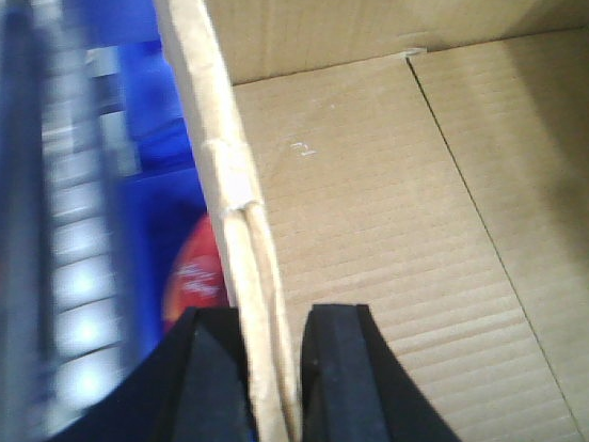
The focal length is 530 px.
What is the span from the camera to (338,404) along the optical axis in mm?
80

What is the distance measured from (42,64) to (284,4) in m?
0.274

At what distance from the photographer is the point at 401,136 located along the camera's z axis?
339 mm

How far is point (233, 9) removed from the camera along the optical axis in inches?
10.73

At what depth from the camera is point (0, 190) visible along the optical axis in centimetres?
36.7

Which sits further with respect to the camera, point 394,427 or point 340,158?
point 340,158

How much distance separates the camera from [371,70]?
35.4cm

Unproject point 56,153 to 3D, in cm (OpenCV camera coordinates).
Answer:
(-16.4, -4.7, 35.2)

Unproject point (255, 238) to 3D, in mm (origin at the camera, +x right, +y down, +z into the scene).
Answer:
(-7, 3, 98)

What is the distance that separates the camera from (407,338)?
0.294 m

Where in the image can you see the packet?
[194,271]

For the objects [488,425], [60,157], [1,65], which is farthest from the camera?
[1,65]

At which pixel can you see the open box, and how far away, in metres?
(365, 223), 0.315 metres

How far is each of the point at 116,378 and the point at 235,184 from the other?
0.951 ft

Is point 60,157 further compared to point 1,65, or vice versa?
point 1,65

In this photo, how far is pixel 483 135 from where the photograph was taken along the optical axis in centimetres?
34.5

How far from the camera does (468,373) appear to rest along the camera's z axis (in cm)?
29.2

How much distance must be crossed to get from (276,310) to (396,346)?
0.212m
